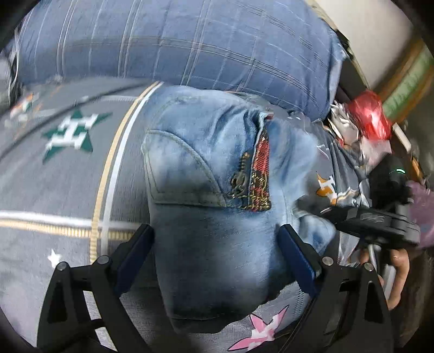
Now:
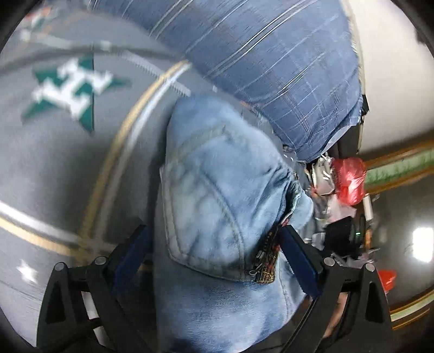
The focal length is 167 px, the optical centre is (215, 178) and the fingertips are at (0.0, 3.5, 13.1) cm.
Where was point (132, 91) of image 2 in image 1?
[114, 118]
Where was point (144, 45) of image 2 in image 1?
[115, 86]
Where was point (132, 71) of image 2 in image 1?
[111, 106]
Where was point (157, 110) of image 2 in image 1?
[137, 122]
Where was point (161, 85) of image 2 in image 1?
[137, 105]
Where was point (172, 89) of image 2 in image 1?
[145, 103]
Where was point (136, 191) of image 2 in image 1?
[132, 179]
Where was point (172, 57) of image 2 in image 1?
[143, 84]
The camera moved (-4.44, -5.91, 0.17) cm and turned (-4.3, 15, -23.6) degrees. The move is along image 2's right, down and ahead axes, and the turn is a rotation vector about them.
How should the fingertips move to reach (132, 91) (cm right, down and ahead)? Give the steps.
Same point in image 1: (114, 118)
Lens distortion: too large to triangulate
Depth by eye ≈ 13.9 cm
Right of the camera ≈ -8.6 cm
Down from the camera ≈ -9.0 cm
From the fingertips = (right, down, depth) − fingertips = (-8.6, -9.0, 13.9) − (0.0, 3.5, 13.1) = (-8.6, -12.5, 0.8) cm
Between the fingers? no
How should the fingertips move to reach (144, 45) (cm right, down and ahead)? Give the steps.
Same point in image 1: (115, 86)
Lens distortion: too large to triangulate
Depth by eye ≈ 17.4 cm
Right of the camera ≈ -10.7 cm
Down from the camera ≈ -20.1 cm
From the fingertips = (right, down, depth) − fingertips = (-10.7, -20.1, 17.4) − (0.0, 3.5, 13.1) = (-10.7, -23.6, 4.3) cm
Between the fingers? no
